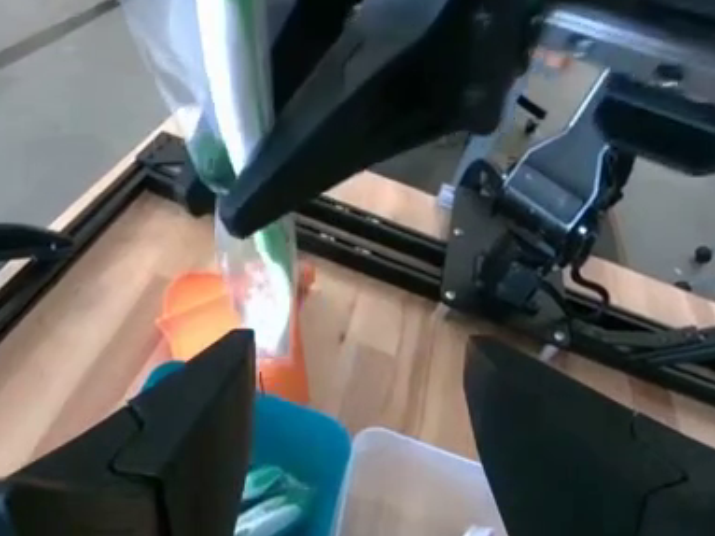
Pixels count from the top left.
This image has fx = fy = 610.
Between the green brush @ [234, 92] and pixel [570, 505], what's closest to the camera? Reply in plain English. The closer one is pixel [570, 505].
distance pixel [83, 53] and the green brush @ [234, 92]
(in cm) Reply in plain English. About 276 centimeters, straight-line.
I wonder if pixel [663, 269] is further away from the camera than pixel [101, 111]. Yep.
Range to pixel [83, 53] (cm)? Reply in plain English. About 247 centimeters from the camera.
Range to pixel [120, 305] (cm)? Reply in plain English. 46 centimeters, roughly.
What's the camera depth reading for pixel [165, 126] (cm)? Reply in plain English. The camera is 65 centimeters from pixel [165, 126].
